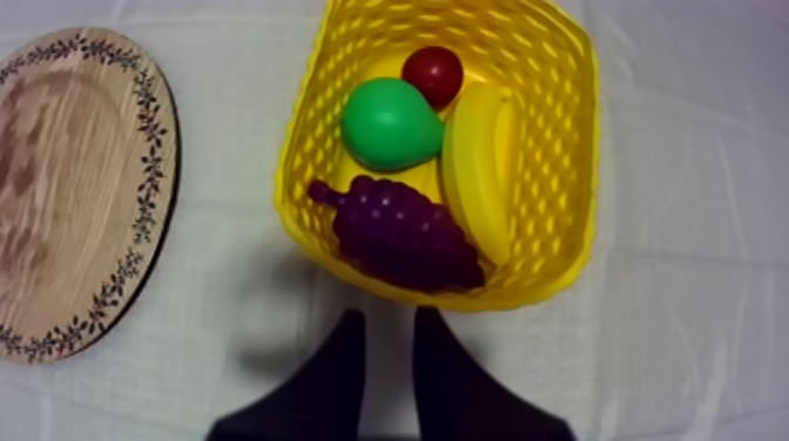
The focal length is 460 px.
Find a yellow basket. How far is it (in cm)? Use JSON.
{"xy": [524, 49], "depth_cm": 31.6}
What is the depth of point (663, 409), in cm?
33.1
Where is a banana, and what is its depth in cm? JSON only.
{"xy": [474, 196], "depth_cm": 29.7}
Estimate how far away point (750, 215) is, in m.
0.383
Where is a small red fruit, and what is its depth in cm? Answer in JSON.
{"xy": [433, 66], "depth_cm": 31.4}
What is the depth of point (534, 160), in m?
0.321
